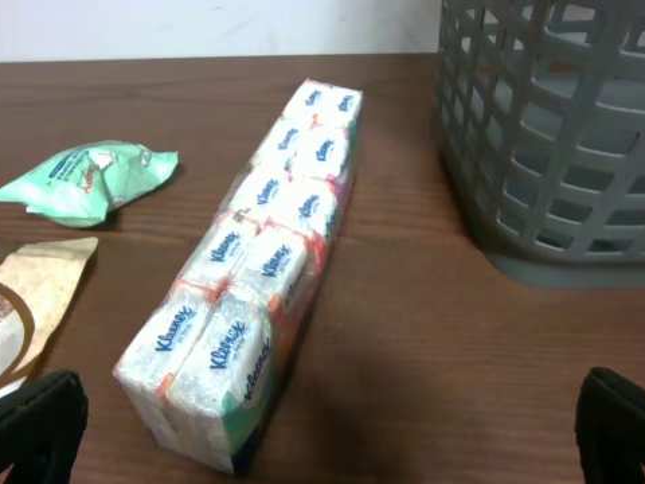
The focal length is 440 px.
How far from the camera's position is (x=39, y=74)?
543 mm

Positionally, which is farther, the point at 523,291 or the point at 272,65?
the point at 272,65

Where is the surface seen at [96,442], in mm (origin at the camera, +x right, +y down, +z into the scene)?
(-119, 106, 220)

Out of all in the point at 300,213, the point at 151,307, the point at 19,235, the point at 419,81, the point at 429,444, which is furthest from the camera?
the point at 419,81

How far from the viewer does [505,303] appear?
0.950 feet

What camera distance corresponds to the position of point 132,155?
13.58 inches

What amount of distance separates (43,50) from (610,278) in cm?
69.1

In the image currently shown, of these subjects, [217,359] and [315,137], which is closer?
[217,359]

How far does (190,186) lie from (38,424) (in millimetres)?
316

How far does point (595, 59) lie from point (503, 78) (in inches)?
2.38

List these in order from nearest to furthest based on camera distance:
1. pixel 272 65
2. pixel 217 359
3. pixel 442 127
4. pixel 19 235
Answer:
pixel 217 359 → pixel 19 235 → pixel 442 127 → pixel 272 65

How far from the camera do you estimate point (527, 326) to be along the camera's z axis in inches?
10.95

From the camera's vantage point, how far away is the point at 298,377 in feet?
0.82

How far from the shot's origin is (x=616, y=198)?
227mm

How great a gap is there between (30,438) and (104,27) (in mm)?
617

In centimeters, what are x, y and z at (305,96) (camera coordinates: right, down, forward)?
(-1.3, -11.2, 33.5)

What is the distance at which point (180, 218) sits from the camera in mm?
345

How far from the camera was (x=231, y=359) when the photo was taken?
0.581ft

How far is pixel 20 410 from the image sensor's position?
7.2cm

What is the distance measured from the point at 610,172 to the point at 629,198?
0.02m

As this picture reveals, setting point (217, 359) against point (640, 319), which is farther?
point (640, 319)

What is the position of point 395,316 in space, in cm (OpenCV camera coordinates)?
(4.6, 4.7, 28.1)

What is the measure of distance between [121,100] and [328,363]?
0.41 m
